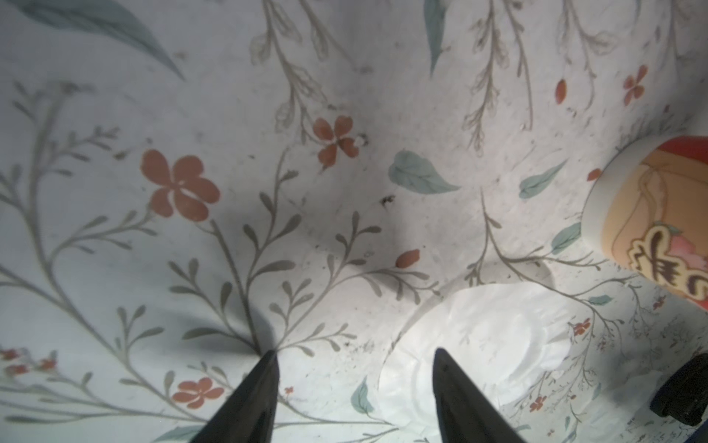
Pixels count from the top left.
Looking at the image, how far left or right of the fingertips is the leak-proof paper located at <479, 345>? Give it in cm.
Just about 7.3 cm right.

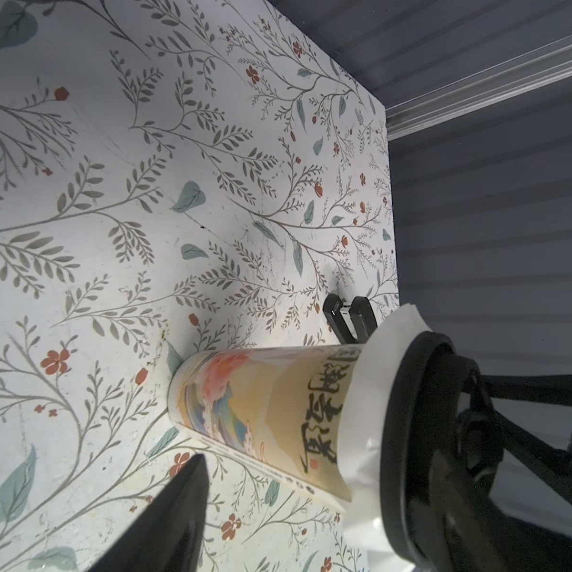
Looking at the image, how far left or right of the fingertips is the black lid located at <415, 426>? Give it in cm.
Just about 3.4 cm right.

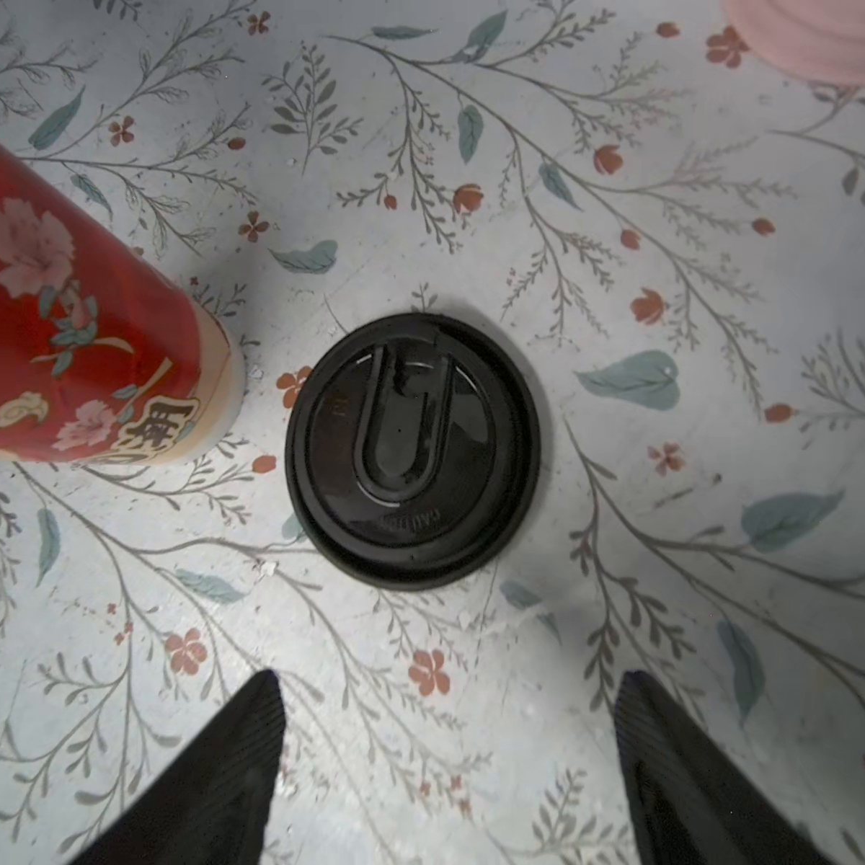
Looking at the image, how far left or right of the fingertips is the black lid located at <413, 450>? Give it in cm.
Just about 1.5 cm left.

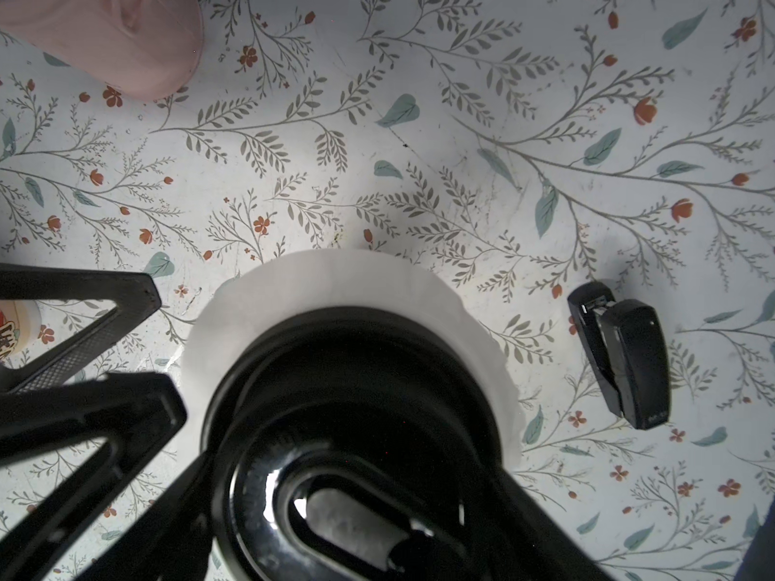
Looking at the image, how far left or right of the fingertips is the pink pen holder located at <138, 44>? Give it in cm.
Just about 12.5 cm left.

